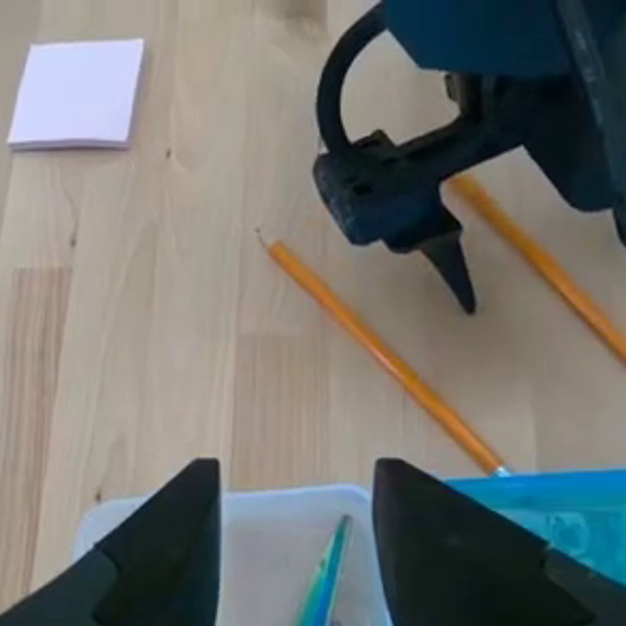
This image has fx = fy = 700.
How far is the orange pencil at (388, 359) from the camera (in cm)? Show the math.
True span ~ 16.2 cm
Edges: (273, 244), (503, 474)
Span in the image = sqrt((503 - 273)**2 + (474 - 244)**2) = 325 px
Distance = focal length * true span / span in the image = 700 * 16.2 / 325 = 34.9 cm
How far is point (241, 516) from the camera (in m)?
0.323
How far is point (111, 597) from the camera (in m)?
0.066
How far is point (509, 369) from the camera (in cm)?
33.1
